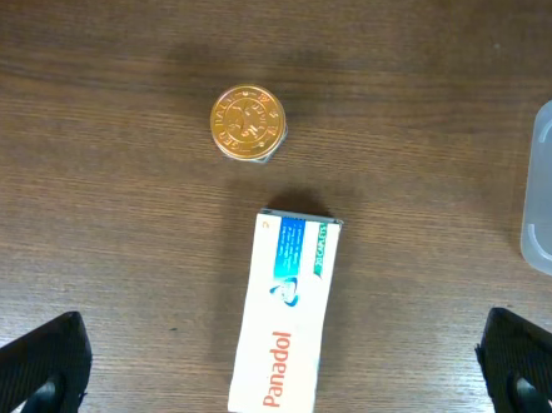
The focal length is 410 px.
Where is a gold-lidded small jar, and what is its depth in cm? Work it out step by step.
Position in the image: (247, 114)
Endpoints: (210, 123), (286, 123)
Apparent size = 286 − 210 = 76 px
True size ≈ 4.0 cm
Depth = focal length × true size ÷ apparent size = 410 × 4.0 ÷ 76 = 21.6 cm
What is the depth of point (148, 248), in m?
0.26
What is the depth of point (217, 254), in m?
0.26
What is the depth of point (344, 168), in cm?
26.5
